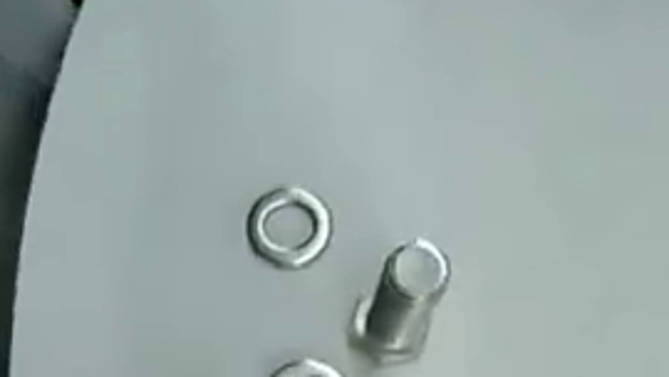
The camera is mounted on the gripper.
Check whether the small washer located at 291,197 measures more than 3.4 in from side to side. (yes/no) no
